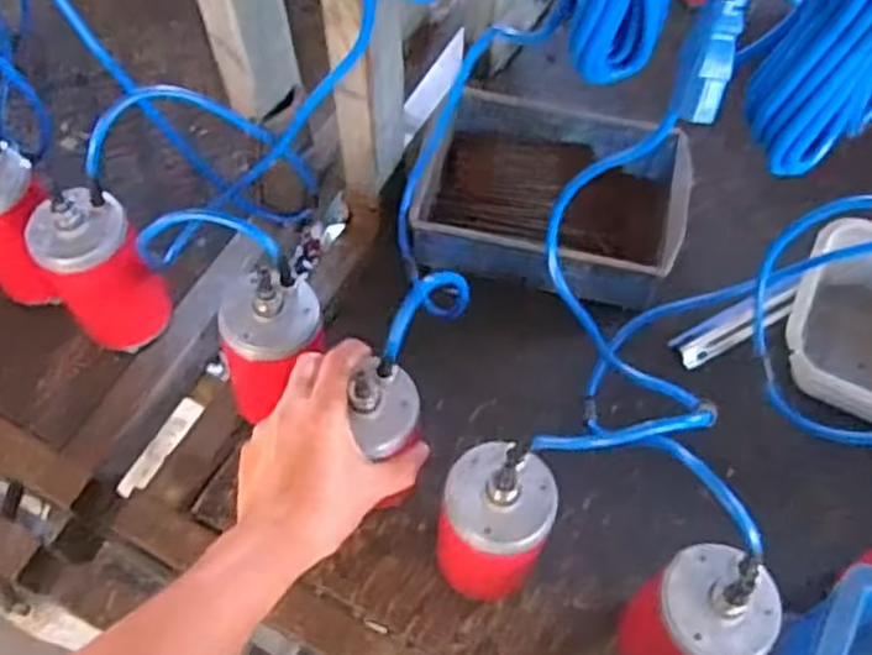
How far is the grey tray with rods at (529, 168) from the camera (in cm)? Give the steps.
Opposite edges: (422, 178), (686, 230)
Real size: about 26.1 cm
Apparent size = sqrt((686 - 422)^2 + (230 - 178)^2) = 269 px
Focal length: about 820 px
Distance = focal length * real size / apparent size = 820 * 26.1 / 269 = 79.6 cm
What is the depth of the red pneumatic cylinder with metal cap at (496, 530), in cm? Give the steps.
Opposite edges: (494, 440), (494, 601)
Real size: about 11.6 cm
Apparent size = 601 - 440 = 161 px
Distance = focal length * real size / apparent size = 820 * 11.6 / 161 = 59.1 cm
